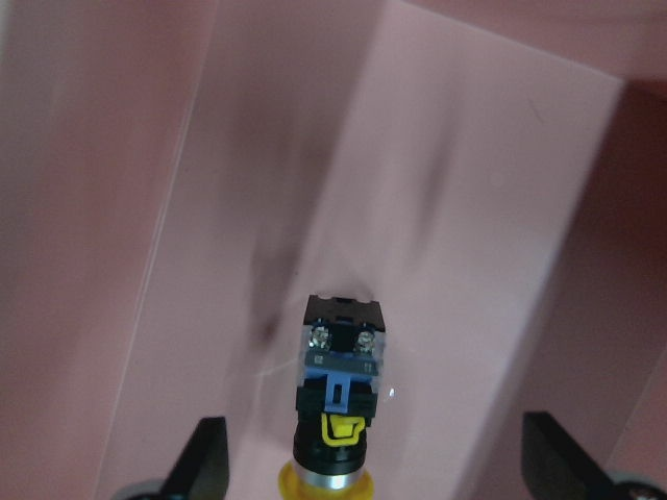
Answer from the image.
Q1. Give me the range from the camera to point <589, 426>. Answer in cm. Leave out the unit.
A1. 21.5

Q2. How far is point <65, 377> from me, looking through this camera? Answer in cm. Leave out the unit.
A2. 16.5

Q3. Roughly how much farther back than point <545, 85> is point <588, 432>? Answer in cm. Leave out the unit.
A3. 2.9

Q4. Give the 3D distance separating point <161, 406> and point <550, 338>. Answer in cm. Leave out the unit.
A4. 17.3

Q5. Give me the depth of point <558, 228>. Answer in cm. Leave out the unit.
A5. 19.8

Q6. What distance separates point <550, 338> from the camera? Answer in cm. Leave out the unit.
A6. 20.7

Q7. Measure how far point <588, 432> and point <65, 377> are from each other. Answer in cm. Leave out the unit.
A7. 21.5

